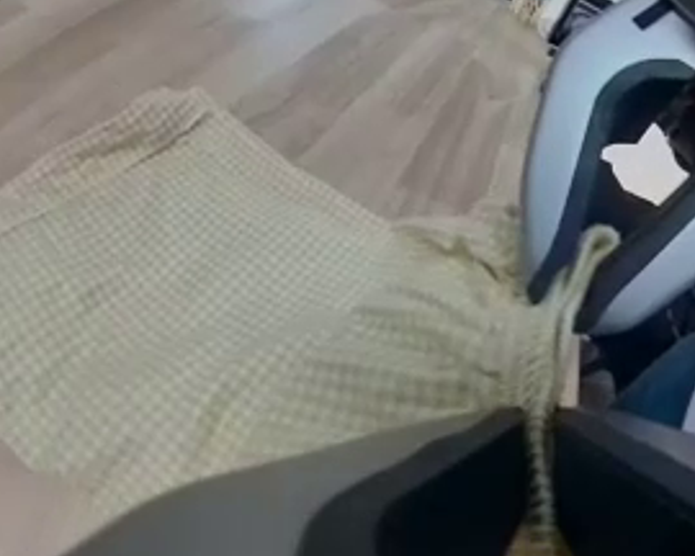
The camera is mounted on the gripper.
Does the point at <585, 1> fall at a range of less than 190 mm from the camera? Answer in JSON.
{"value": false}
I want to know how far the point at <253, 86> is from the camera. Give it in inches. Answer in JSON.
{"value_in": 13.9}
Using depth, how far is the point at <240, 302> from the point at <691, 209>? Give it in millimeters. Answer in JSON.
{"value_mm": 221}
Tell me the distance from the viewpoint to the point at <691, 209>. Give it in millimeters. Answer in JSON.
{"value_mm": 81}
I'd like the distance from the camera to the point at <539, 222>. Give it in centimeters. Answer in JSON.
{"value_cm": 10.6}
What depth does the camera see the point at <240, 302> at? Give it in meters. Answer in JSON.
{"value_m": 0.233}
